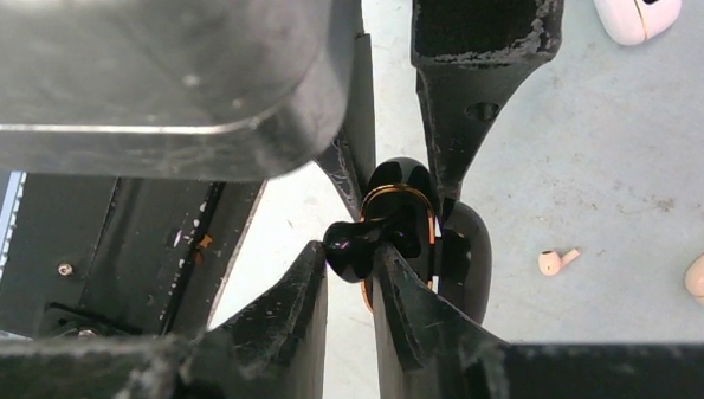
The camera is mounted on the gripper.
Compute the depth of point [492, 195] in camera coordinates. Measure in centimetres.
35.7
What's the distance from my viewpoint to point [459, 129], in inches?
4.8
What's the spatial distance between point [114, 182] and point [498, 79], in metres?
0.312
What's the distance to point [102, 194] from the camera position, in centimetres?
34.7
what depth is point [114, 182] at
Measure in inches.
13.6
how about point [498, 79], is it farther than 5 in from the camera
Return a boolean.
False
